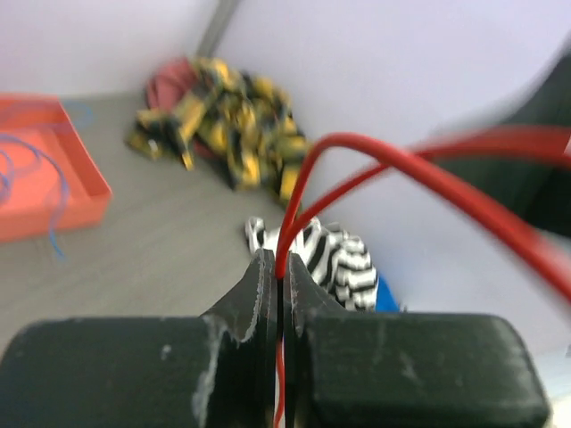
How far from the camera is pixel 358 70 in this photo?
67.5cm

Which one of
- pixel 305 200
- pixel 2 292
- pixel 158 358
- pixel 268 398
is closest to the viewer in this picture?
pixel 158 358

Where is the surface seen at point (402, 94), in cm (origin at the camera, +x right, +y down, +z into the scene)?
(21.8, -22.7, 65.3)

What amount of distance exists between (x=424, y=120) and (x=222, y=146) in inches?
15.21

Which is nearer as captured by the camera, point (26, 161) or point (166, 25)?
point (26, 161)

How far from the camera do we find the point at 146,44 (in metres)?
0.673

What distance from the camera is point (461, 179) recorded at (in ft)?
0.497

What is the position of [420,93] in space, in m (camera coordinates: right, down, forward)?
(0.246, -0.225, 0.638)

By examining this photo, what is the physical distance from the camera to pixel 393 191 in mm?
724

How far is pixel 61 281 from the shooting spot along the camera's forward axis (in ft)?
1.397

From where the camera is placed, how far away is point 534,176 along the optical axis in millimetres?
167

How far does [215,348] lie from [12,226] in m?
0.484

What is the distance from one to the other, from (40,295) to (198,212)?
0.921 ft

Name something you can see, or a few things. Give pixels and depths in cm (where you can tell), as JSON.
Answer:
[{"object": "red cable", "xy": [302, 186]}, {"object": "striped cloth", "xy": [338, 259], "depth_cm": 59.1}]

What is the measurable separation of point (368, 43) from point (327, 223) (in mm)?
384

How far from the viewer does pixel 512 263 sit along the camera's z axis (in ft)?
2.178

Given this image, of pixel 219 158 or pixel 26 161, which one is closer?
pixel 26 161

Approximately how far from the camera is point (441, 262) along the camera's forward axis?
72.9 centimetres
